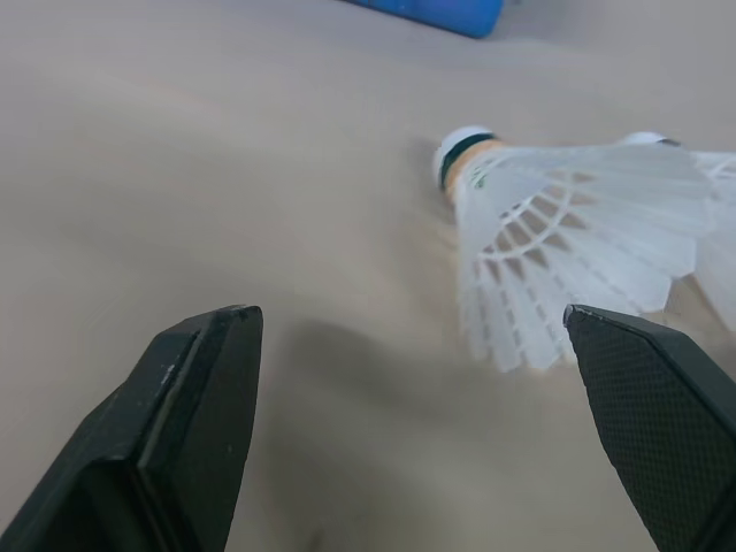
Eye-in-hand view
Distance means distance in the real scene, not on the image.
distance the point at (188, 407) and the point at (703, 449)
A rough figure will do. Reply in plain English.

The segment joining the point at (188, 407) and the point at (703, 449) has a length of 3in.

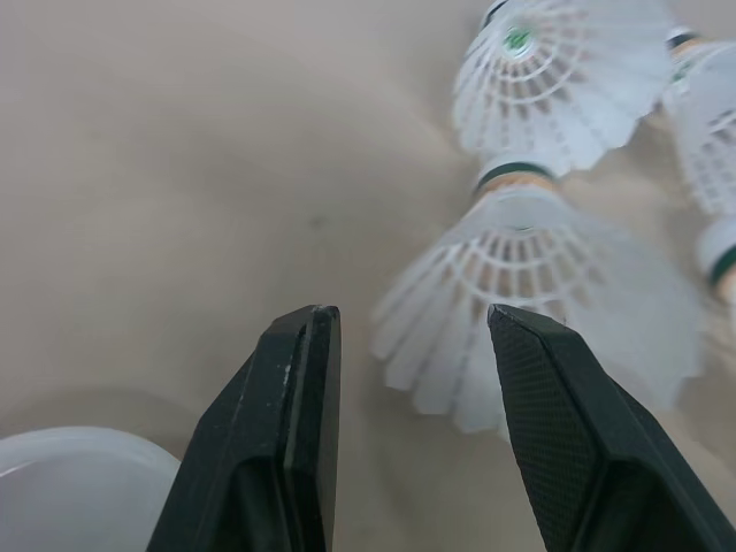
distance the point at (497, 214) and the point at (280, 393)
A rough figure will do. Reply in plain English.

The segment joining the point at (497, 214) and the point at (280, 393) has a length of 4in.

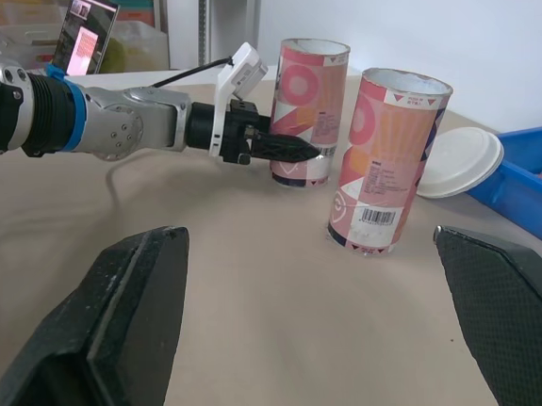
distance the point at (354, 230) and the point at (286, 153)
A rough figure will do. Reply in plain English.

The segment joining the point at (354, 230) and the point at (286, 153) has a length of 4in.

